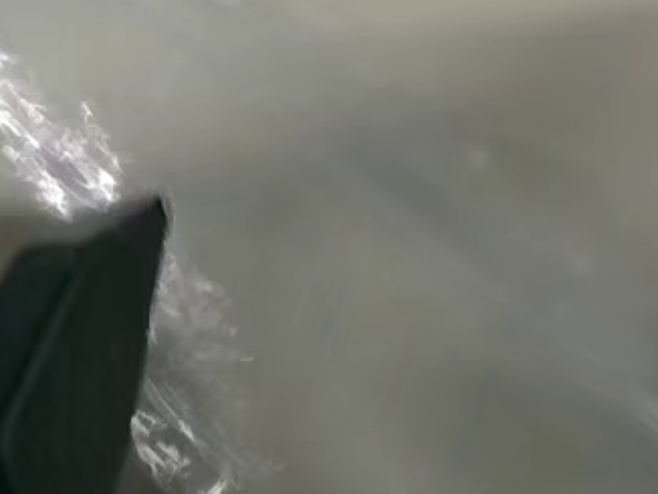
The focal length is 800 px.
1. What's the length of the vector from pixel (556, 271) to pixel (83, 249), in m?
Just about 0.062 m.
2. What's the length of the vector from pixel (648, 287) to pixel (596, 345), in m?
Just about 0.010 m.
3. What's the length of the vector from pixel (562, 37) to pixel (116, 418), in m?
Just about 0.081 m.
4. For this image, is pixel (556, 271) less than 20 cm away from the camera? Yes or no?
Yes.
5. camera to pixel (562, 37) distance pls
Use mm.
Pixel (562, 37) sits about 115 mm away.
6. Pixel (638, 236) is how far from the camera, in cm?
The camera is 10.4 cm from pixel (638, 236).
